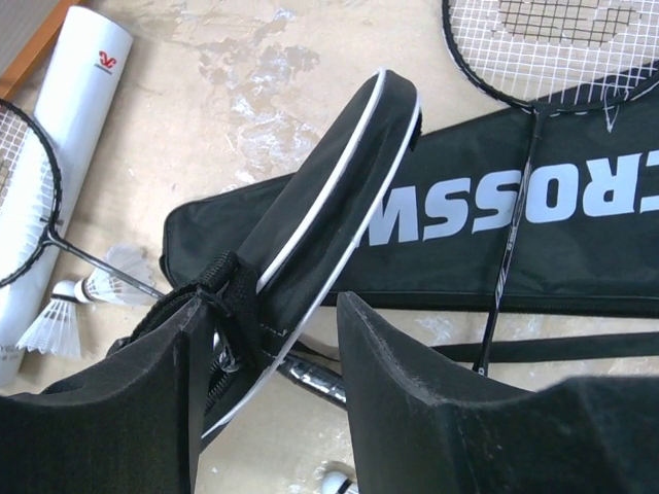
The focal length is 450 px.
Q: After rotating the image 180 degrees, would the shuttlecock near 51,337 be shown lower than the white tube near 94,43?
A: no
Q: If this image were a map with north pointing up, which of the shuttlecock near 51,337 or the white tube near 94,43 would lie further north?
A: the white tube
